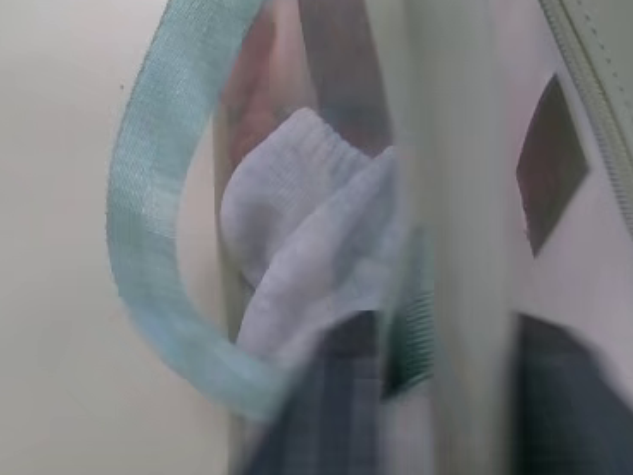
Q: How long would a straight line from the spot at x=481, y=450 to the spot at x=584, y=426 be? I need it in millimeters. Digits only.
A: 11
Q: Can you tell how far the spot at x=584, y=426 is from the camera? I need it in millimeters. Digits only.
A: 61
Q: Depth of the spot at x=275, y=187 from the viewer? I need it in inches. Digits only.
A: 8.2
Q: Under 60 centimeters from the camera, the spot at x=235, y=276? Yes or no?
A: yes
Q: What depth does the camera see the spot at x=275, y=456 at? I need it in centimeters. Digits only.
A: 6.2
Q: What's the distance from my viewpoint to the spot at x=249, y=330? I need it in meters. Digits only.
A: 0.185
